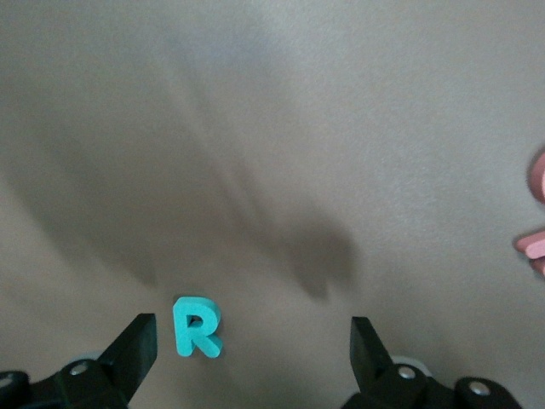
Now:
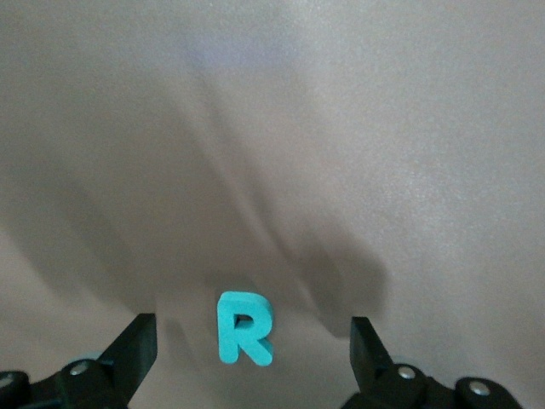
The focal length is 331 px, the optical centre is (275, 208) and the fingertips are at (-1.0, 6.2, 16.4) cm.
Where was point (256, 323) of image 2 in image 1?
[205, 322]
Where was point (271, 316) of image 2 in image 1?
[217, 316]
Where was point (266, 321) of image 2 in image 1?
[212, 320]
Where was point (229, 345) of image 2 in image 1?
[184, 341]
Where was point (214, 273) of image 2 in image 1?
[171, 282]
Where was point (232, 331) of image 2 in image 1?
[186, 330]
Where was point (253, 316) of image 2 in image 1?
[202, 316]
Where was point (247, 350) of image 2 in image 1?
[199, 345]
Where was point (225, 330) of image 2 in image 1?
[180, 328]
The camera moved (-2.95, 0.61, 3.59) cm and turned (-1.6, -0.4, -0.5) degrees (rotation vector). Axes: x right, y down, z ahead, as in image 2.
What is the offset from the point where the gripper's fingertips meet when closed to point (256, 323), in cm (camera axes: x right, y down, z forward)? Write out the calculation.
Match in image 1: (205, 322)
Lens distortion: small
Corrected for the turn = (205, 322) rotated by (1.6, 0.4, 0.5) degrees = (207, 311)
Parallax in x = 207 − 256 = -49 px
Pixels from centre = 207 − 275 = -68 px
Depth = (focal length × move right − pixels from centre × move ahead) ÷ parallax = (331 × (-2.95) − (-68) × 3.59) ÷ (-49) = (-976.45 − (-244.12)) ÷ (-49) = -732.33 ÷ (-49) = 14.9 cm
Right of the camera = (x − centre x) × depth ÷ focal length = (256 − 275) × 14.9 ÷ 331 = -0.9 cm
Down from the camera = (y − centre y) × depth ÷ focal length = (323 − 208) × 14.9 ÷ 331 = 5.2 cm
Offset = (right, down, depth) − fingertips = (-0.9, 5.2, 14.9) − (-1.0, 6.2, 16.4) = (0.1, -1.0, -1.5) cm
Between the fingers? maybe
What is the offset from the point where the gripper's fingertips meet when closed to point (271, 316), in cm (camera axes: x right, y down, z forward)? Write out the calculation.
Match in image 1: (217, 316)
Lens distortion: small
Corrected for the turn = (217, 316) rotated by (1.6, 0.4, 0.5) degrees = (219, 305)
Parallax in x = 219 − 271 = -52 px
Pixels from centre = 219 − 275 = -56 px
Depth = (focal length × move right − pixels from centre × move ahead) ÷ parallax = (331 × (-2.95) − (-56) × 3.59) ÷ (-52) = (-976.45 − (-201.04)) ÷ (-52) = -775.41 ÷ (-52) = 14.9 cm
Right of the camera = (x − centre x) × depth ÷ focal length = (271 − 275) × 14.9 ÷ 331 = -0.2 cm
Down from the camera = (y − centre y) × depth ÷ focal length = (316 − 208) × 14.9 ÷ 331 = 4.9 cm
Offset = (right, down, depth) − fingertips = (-0.2, 4.9, 14.9) − (-1.0, 6.2, 16.4) = (0.8, -1.3, -1.5) cm
Between the fingers? maybe
